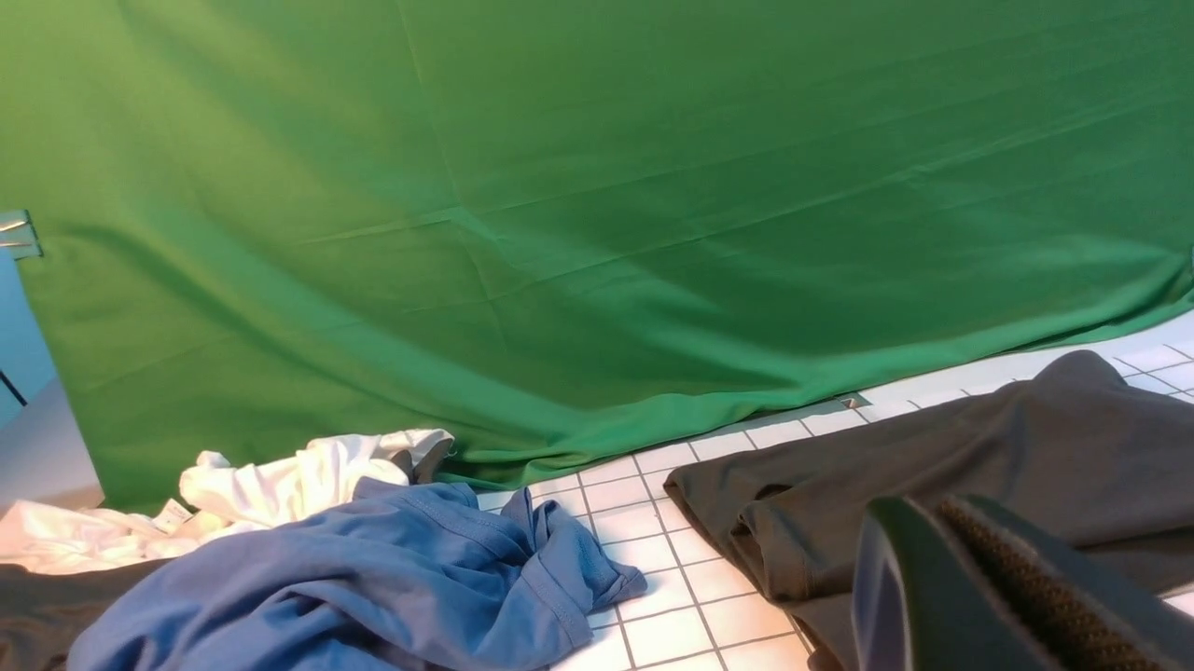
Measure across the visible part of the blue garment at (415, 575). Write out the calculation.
True span ≈ 27.7 cm
Edges: (149, 575), (643, 575)
Span in pixels = 643 − 149 = 494 px
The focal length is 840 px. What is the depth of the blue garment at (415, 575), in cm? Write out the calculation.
Depth = focal length × true span ÷ span in pixels = 840 × 27.7 ÷ 494 = 47.1 cm
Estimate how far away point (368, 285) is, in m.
0.65
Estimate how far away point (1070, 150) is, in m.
0.74
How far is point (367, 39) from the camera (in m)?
0.59
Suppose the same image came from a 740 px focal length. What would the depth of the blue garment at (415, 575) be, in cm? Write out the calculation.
Depth = focal length × true span ÷ span in pixels = 740 × 27.7 ÷ 494 = 41.5 cm
